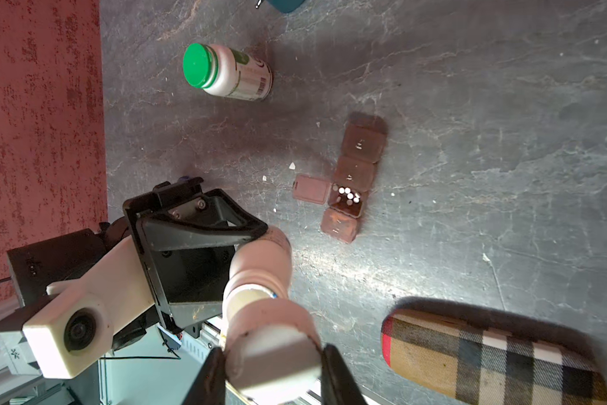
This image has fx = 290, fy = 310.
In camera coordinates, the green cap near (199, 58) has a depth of 29.9 cm.
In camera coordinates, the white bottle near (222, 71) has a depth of 31.0 cm.
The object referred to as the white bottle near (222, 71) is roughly 10.9 cm long.
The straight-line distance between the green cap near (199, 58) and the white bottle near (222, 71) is 2.5 cm.
